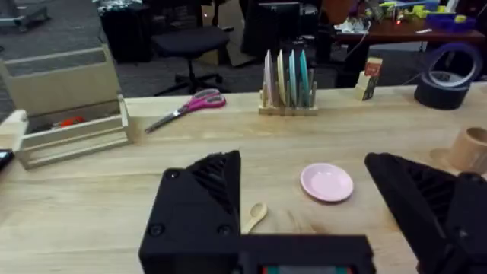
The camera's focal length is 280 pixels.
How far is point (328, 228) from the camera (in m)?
0.376
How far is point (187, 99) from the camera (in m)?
0.665
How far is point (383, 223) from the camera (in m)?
0.380
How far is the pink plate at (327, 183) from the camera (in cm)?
42.3
